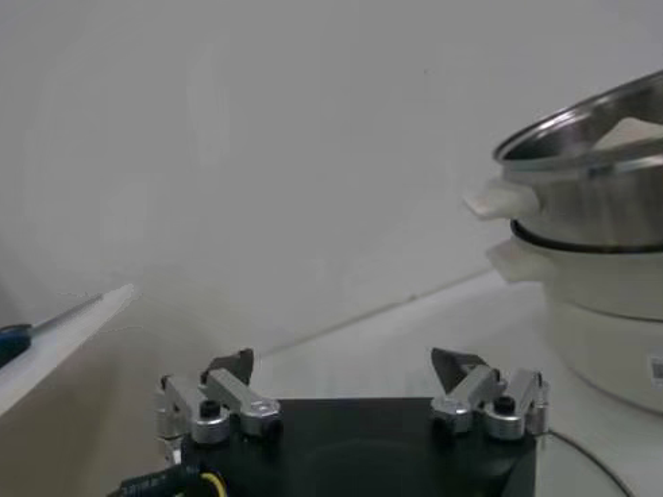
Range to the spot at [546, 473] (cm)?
34 centimetres
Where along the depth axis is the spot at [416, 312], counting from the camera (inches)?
27 inches
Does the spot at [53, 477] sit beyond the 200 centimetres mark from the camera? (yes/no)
no
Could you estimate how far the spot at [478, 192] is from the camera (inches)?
16 inches
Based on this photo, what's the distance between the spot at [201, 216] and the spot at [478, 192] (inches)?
17 inches
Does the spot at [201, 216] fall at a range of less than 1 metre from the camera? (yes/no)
yes
